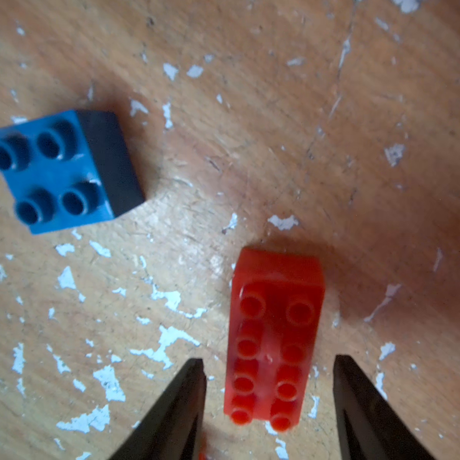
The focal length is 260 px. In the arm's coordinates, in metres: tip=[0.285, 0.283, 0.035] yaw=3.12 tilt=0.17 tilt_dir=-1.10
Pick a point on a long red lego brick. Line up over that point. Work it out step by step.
Long red lego brick: pixel (276, 338)
Where the gripper would land: (270, 371)
Gap right in the image ≈ 0.002 m
Gap up in the image ≈ 0.016 m
Image right, in the arm's axes = (cos(yaw), sin(yaw)) = (cos(3.12), sin(3.12)) = (-1.000, 0.022)
Image up, in the arm's axes = (-sin(yaw), cos(yaw)) = (-0.022, -1.000)
Move = gap right × image right + gap up × image up = 0.002 × (-1.000, 0.022) + 0.016 × (-0.022, -1.000) = (-0.002, -0.016) m
Target = tip + move = (0.285, 0.283) + (-0.002, -0.016) = (0.283, 0.267) m
Distance to move = √((-0.002)² + (-0.016)²) = 0.016 m
Lined up before the move (within 0.02 m)? 0.016 < 0.02, so yes
